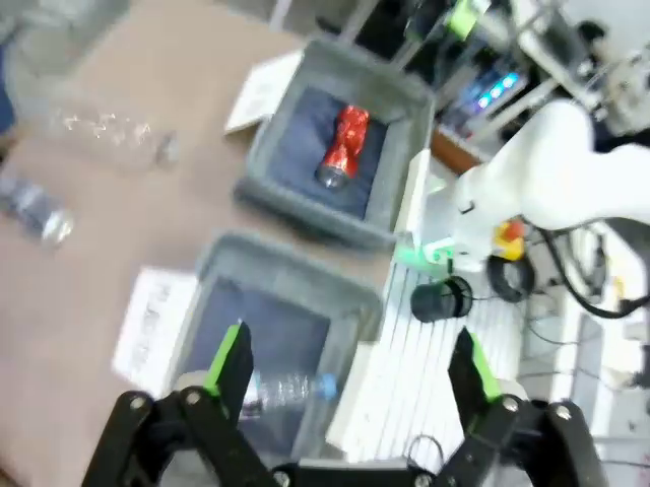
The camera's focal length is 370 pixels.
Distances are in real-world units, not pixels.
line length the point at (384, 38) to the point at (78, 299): 1.77 m
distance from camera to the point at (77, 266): 0.39 m
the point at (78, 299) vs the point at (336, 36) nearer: the point at (78, 299)
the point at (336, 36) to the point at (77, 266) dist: 1.96 m
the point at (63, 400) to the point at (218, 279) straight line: 0.26 m
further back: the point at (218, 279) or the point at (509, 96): the point at (509, 96)
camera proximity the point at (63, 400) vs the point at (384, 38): the point at (63, 400)
